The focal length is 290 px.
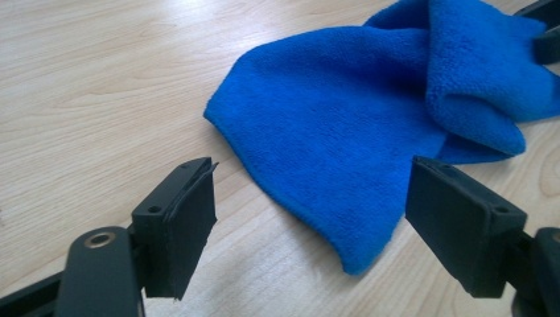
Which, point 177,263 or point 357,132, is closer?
point 177,263

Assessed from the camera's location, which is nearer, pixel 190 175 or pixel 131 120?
pixel 190 175

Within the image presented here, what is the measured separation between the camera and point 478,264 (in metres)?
0.066

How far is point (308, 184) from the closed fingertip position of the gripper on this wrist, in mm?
40

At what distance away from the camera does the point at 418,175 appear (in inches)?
3.60

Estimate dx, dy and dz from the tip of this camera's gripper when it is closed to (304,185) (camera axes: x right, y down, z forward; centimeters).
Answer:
(0.3, 0.7, 3.9)

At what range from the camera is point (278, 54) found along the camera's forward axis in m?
0.185

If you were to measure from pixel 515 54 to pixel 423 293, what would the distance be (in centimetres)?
16.2

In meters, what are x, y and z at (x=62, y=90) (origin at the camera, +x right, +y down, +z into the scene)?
(-0.149, -0.047, 0.195)

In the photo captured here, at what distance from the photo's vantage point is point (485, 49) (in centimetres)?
16.1

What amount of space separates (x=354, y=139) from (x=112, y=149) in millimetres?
142

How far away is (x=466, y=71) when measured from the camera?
6.13 inches

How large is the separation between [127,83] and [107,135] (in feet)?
0.158

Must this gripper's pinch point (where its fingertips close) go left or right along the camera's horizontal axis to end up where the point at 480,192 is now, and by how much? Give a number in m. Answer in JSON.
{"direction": "right", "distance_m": 0.041}

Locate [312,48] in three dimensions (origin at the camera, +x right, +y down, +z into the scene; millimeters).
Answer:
(20, -70, 182)

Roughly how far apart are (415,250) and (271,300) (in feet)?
0.243

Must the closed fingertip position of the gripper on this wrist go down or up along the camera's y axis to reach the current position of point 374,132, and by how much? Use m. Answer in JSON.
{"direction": "up", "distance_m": 0.023}

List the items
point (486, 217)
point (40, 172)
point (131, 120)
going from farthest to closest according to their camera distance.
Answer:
point (131, 120), point (40, 172), point (486, 217)

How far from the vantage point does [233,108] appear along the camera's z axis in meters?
0.170

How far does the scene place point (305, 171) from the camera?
157 mm

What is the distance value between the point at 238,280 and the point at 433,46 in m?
0.166

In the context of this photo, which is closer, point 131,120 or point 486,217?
point 486,217

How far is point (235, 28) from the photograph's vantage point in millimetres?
253

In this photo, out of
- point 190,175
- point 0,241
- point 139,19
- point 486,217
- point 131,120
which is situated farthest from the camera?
point 139,19

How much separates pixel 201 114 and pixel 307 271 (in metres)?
0.118

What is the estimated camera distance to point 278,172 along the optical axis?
6.20 inches

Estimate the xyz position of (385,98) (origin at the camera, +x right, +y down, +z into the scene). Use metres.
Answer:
(0.067, -0.039, 0.184)
